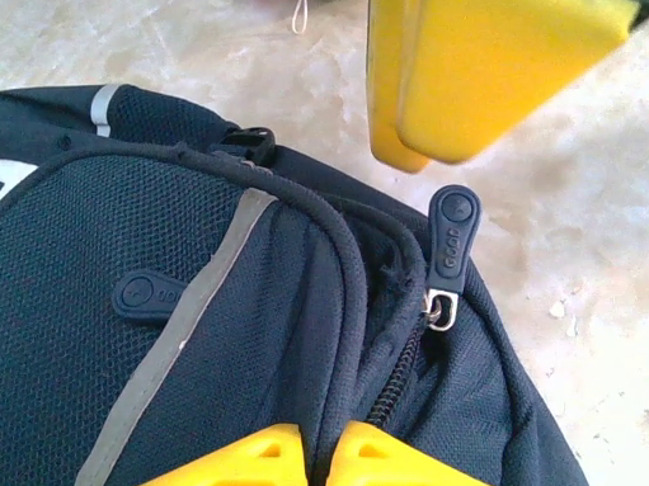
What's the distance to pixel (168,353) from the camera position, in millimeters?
It's about 128 mm away.
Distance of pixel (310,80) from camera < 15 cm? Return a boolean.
False
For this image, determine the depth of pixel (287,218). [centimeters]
13.7 cm from the camera.
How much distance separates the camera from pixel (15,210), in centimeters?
About 16.1 cm from the camera.
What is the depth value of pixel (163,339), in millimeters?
Around 130 mm.
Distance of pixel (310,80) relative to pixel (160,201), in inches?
Roughly 9.3 in.
